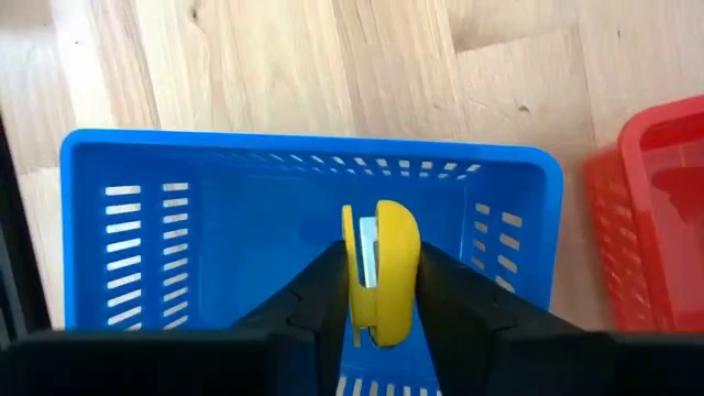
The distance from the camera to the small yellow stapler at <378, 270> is 9.5 cm.
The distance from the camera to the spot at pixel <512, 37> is 14.1 cm.
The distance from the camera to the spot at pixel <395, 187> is 15.3 cm.
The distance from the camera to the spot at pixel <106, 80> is 17.4 cm.
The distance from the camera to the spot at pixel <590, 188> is 13.8 cm.
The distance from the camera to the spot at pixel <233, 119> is 16.4 cm.
